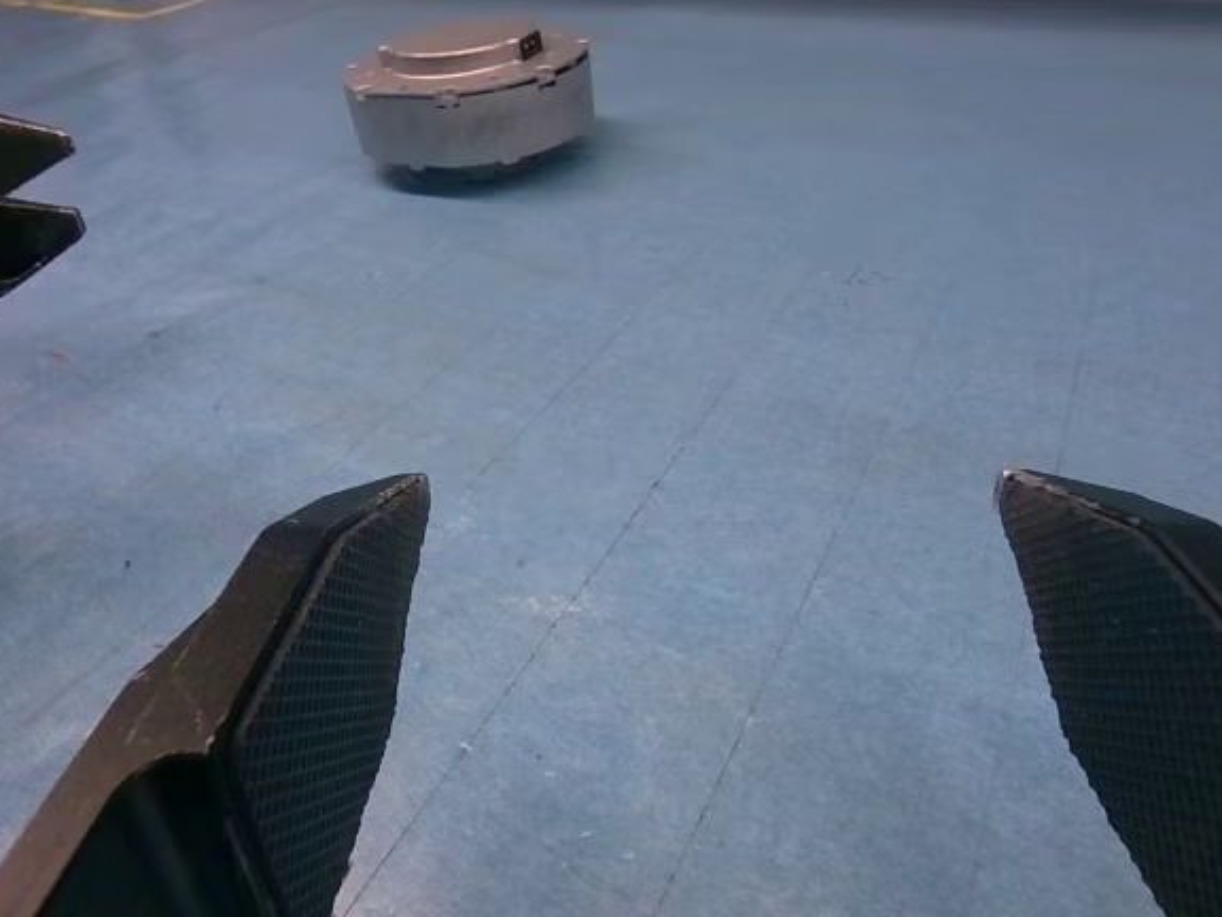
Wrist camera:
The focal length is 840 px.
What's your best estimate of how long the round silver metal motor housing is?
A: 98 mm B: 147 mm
A
